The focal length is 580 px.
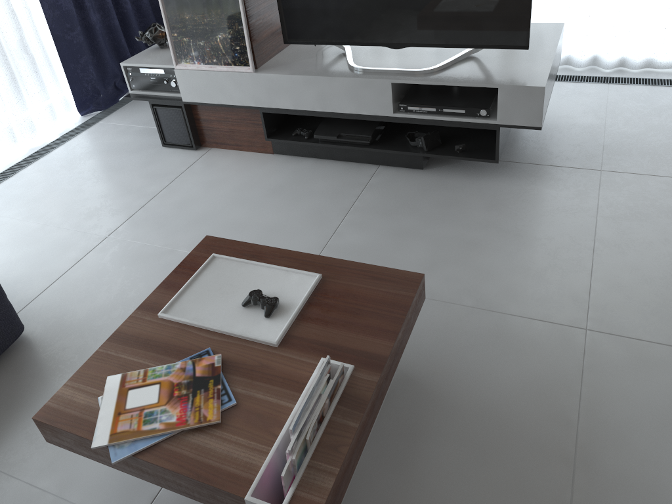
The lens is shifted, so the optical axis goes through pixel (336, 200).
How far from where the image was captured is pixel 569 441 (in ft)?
5.31

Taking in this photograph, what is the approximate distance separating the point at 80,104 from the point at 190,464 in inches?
135

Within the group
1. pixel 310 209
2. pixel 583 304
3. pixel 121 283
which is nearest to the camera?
pixel 583 304

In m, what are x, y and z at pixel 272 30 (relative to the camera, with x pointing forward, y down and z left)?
(3.09, -0.91, 0.34)

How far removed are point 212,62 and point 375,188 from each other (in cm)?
109

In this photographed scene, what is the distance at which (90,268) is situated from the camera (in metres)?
2.56

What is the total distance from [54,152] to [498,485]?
3219 mm

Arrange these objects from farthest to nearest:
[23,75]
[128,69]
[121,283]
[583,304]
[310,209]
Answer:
[23,75] > [128,69] > [310,209] > [121,283] > [583,304]

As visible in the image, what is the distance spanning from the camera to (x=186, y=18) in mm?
2974

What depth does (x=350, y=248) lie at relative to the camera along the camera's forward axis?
2471 mm

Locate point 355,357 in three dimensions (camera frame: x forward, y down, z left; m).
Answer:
(1.52, 0.41, -0.05)

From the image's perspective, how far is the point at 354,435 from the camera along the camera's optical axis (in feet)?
4.35

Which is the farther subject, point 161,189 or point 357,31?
point 161,189

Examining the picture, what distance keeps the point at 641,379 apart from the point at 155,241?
2.02 metres

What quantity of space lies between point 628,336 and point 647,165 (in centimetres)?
117

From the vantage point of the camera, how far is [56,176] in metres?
3.35

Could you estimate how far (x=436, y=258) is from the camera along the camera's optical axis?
2.35 meters

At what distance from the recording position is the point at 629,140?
117 inches

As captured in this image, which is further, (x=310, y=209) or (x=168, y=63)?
(x=168, y=63)

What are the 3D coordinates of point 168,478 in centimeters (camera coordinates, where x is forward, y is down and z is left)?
(133, 64, 38)

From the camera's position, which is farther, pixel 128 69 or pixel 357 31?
pixel 128 69

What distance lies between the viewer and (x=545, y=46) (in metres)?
2.81

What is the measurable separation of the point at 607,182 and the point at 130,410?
2.23 meters
